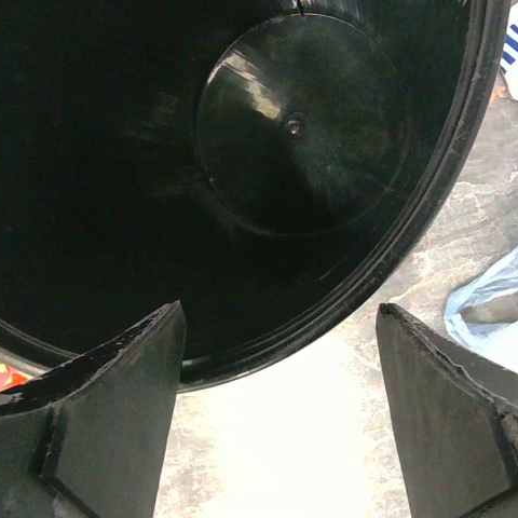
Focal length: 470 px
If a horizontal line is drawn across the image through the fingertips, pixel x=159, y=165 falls above it.
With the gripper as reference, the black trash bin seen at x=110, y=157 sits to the left.
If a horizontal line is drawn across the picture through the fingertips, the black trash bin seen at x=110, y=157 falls above it.
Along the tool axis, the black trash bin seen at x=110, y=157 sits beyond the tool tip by 12 centimetres.
